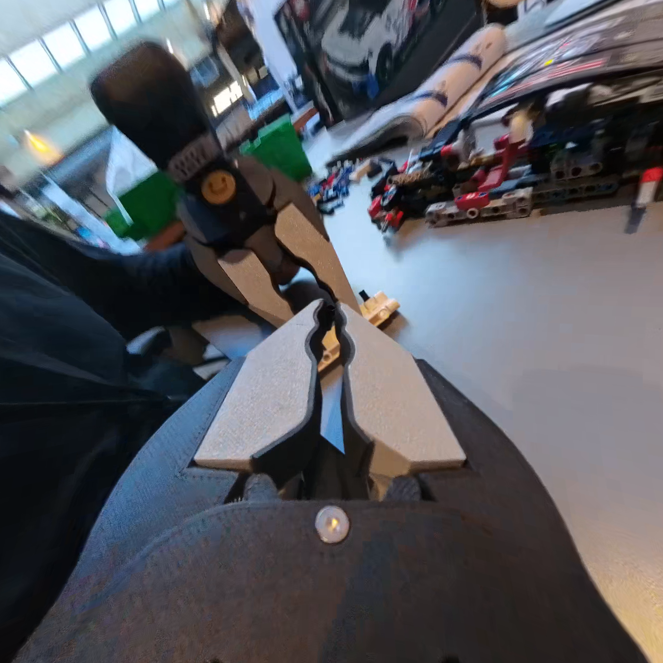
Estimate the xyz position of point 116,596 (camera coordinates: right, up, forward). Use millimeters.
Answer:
(-32, -39, 41)

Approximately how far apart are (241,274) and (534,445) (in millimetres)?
189

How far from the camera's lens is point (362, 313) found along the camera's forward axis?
0.201m

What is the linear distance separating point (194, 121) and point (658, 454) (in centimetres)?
25.2

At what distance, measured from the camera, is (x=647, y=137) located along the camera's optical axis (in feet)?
0.463

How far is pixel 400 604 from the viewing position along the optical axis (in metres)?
0.041

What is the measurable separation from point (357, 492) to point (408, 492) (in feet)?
0.297

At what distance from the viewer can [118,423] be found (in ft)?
0.655

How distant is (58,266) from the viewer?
0.943 feet

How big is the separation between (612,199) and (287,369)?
0.209 meters

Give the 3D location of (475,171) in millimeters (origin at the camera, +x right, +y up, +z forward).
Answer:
(108, 120, 210)

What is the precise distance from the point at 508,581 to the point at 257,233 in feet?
0.731

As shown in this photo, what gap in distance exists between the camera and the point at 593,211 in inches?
6.44

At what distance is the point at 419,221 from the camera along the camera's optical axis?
25.7cm

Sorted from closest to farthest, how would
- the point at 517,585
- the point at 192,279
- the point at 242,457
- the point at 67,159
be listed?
the point at 517,585
the point at 242,457
the point at 192,279
the point at 67,159

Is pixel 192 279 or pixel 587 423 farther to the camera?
pixel 192 279

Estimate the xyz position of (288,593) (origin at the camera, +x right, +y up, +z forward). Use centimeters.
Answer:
(-0.6, -3.9, 4.2)

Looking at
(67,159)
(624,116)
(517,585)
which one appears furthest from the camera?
(67,159)

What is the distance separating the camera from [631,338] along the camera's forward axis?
0.378 ft

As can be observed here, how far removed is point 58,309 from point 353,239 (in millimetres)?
272

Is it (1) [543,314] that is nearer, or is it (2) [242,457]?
(2) [242,457]

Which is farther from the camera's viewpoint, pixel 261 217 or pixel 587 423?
pixel 261 217

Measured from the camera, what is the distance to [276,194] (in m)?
0.204
